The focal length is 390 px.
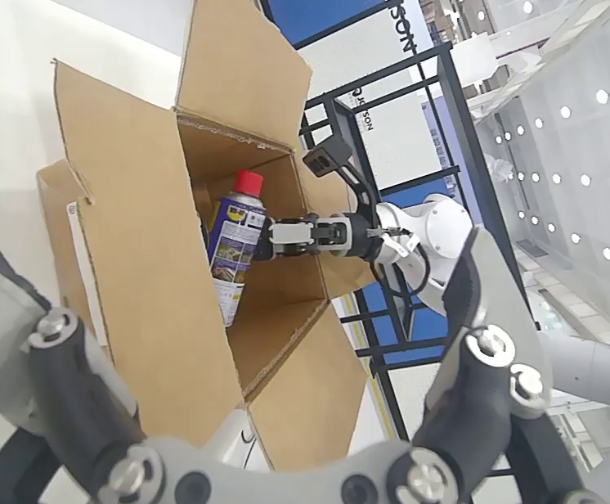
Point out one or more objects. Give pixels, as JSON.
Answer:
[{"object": "can", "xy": [232, 241]}]

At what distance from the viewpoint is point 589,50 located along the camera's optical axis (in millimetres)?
4811

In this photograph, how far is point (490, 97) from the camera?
590.1 centimetres

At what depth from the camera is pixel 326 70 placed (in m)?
3.048

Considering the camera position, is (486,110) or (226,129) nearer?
(226,129)

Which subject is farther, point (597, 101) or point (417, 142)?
point (597, 101)

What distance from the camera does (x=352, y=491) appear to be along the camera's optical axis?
0.064m

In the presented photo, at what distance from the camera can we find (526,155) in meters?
6.229

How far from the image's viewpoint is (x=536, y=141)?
243.47 inches

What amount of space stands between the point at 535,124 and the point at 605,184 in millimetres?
1459

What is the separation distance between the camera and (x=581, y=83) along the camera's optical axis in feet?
16.768

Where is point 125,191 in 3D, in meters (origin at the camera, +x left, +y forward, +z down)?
(0.102, 0.213, -0.034)

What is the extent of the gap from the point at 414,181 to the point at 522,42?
349.1 cm

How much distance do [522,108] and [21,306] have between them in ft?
24.187

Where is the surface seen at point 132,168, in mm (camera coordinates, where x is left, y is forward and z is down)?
(104, 225, -50)

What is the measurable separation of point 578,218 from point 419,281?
6699mm

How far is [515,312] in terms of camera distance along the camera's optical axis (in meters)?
0.097

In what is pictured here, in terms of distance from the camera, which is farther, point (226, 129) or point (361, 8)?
point (361, 8)
